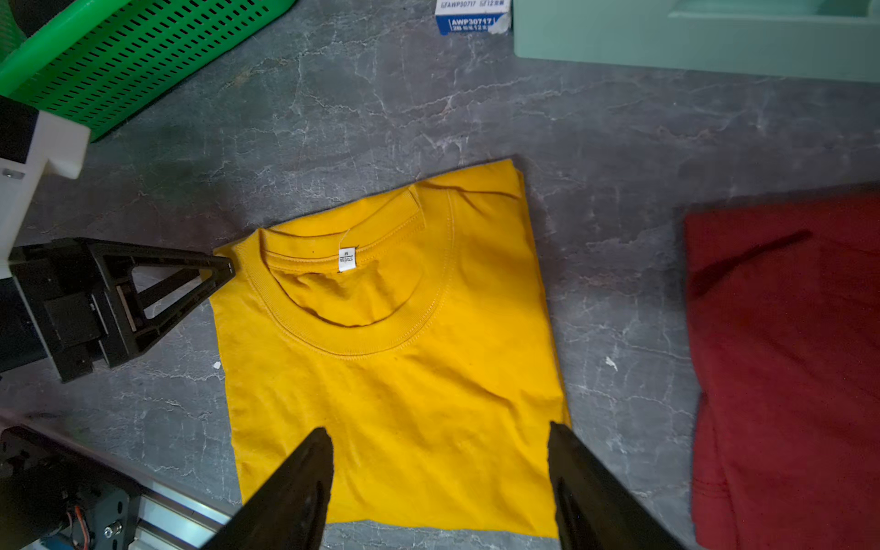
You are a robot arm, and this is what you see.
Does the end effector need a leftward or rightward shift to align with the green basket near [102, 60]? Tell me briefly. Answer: Looks like left.
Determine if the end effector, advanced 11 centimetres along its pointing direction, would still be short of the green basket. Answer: Yes
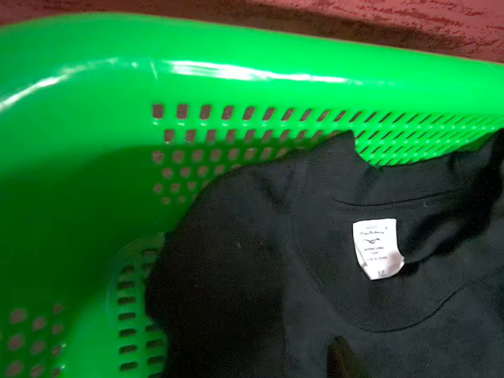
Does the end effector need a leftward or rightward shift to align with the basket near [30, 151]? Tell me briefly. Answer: Looks like left.
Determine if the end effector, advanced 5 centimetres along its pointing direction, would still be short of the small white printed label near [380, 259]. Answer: Yes
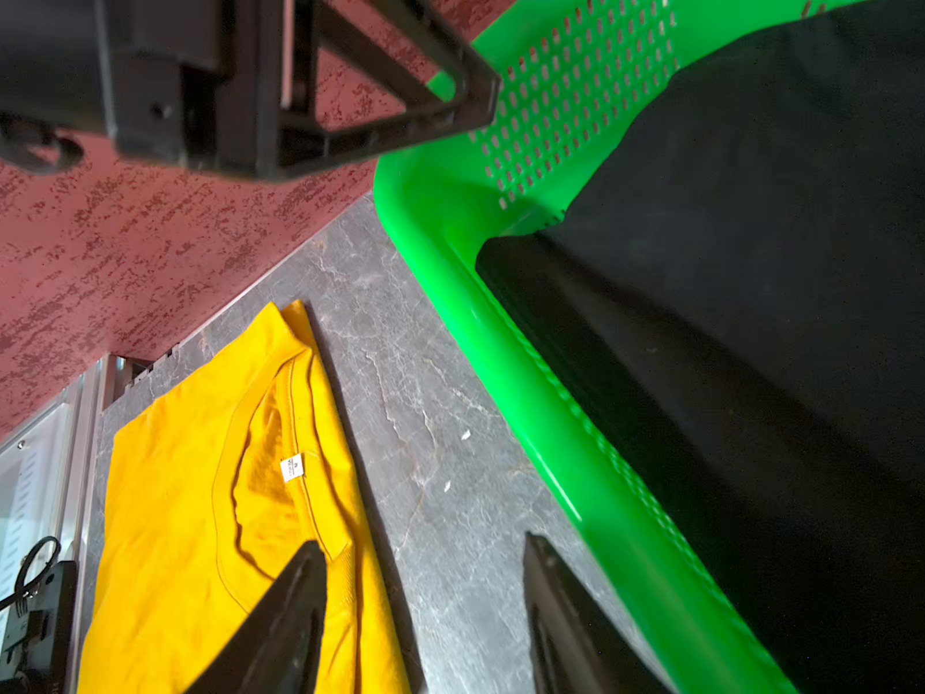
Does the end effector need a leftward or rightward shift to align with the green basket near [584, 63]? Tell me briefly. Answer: Looks like right.
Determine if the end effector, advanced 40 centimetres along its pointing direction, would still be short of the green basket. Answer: No
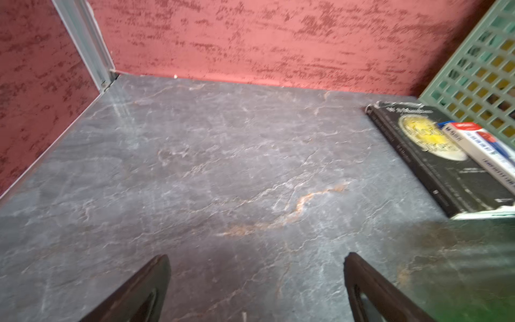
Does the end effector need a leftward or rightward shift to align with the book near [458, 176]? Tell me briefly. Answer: Looks like right.
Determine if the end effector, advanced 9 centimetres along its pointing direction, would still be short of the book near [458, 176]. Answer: Yes
